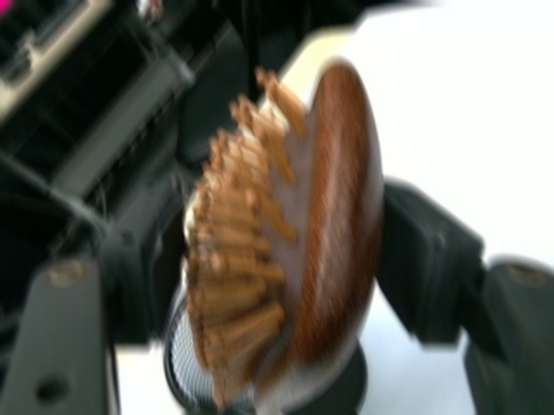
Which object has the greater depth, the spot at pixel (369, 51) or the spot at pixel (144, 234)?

the spot at pixel (369, 51)

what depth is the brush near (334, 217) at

about 6.5 centimeters

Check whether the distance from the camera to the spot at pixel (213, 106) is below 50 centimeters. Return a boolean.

false

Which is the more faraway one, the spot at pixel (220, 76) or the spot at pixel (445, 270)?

the spot at pixel (220, 76)

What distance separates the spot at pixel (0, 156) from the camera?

about 127.0 centimeters

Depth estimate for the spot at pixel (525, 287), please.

about 7.1 centimeters

